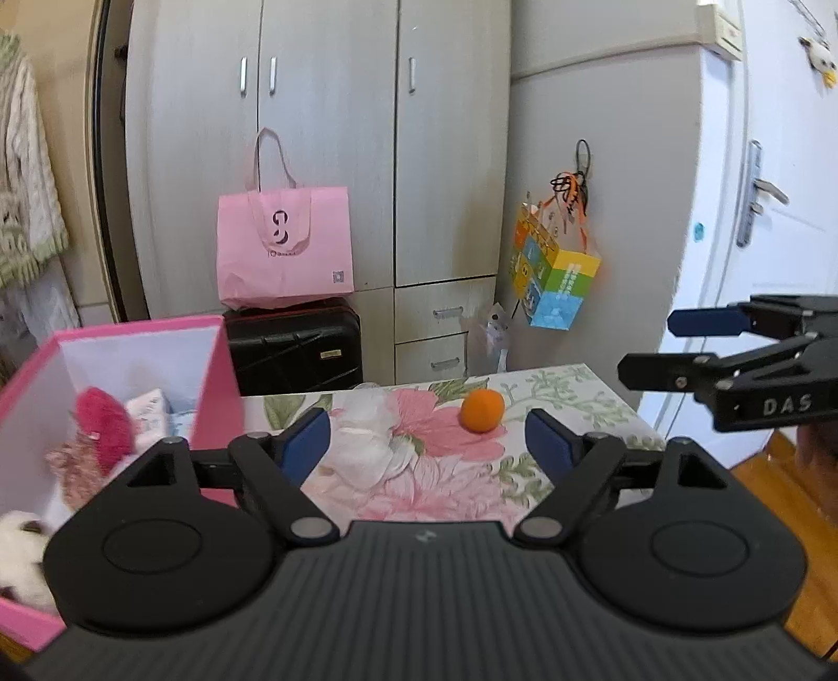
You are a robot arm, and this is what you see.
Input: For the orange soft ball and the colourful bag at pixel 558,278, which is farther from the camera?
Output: the colourful bag
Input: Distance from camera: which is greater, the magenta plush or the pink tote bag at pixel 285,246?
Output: the pink tote bag
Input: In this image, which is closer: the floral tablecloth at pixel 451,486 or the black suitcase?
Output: the floral tablecloth
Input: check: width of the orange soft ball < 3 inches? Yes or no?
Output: yes
